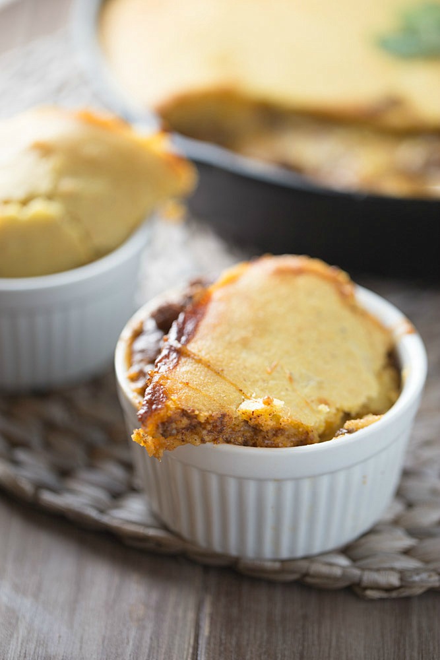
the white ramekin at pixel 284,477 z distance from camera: 35.7 centimeters
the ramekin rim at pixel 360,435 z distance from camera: 35.8 centimeters
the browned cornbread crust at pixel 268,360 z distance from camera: 36.6 centimeters
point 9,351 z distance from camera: 44.4 centimeters
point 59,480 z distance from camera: 41.2 centimeters
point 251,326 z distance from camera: 37.3 centimeters
